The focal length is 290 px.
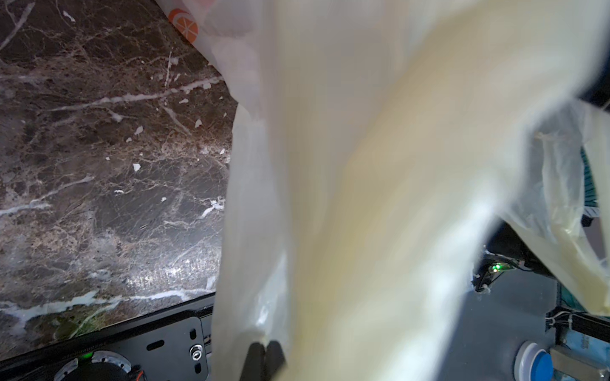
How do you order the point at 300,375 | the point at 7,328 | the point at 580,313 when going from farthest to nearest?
1. the point at 580,313
2. the point at 7,328
3. the point at 300,375

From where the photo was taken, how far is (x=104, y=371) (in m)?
0.219

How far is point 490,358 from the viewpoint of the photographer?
593 millimetres

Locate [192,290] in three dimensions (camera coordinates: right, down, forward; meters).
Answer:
(-0.114, 0.094, 0.272)

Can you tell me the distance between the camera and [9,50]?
0.610 ft

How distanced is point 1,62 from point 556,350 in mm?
1046

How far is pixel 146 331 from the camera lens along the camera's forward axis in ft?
0.802

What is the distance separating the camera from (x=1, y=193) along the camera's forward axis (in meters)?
0.187

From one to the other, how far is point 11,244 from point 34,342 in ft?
0.256

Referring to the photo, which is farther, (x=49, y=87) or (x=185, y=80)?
(x=185, y=80)

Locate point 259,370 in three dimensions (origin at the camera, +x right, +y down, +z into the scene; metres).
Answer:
(-0.013, 0.047, 0.077)

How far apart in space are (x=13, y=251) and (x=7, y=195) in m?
0.041

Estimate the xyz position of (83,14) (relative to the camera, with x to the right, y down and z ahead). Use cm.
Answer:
(-18.1, -13.4, 21.1)

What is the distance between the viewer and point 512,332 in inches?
24.90

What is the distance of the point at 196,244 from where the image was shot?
0.893 feet

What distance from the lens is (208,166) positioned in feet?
0.903

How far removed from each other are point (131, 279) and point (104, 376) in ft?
0.263

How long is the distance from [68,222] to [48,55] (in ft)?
0.410

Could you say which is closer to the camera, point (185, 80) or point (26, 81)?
point (26, 81)

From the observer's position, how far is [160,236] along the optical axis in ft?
0.830

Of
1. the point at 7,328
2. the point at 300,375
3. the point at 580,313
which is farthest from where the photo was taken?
the point at 580,313

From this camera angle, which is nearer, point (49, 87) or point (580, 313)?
point (49, 87)

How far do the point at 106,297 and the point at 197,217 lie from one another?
10.2 centimetres
